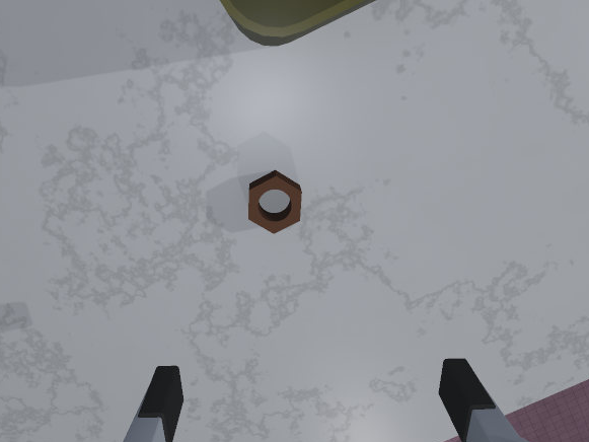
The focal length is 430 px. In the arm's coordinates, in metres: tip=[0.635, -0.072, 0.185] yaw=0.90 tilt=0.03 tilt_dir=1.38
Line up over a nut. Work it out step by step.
Nut: pixel (280, 217)
Where the gripper would land: (290, 244)
Error right in the picture ~ -0.006 m
Error up in the picture ~ 0.023 m
Picture right, in the arm's axes = (cos(yaw), sin(yaw)) = (cos(0.90), sin(0.90)) = (0.622, 0.783)
Picture up, in the arm's axes = (-sin(yaw), cos(yaw)) = (-0.783, 0.622)
Move = error right * picture right + error up * picture up = -0.006 * (0.622, 0.783) + 0.023 * (-0.783, 0.622) = (-0.022, 0.010) m
New position = tip + move = (0.635, -0.072) + (-0.022, 0.010) = (0.613, -0.062) m
Distance to move = sqrt((-0.022)**2 + 0.010**2) = 0.024 m
Lined up to begin with (within 0.02 m)? 0.024 >= 0.02, so no
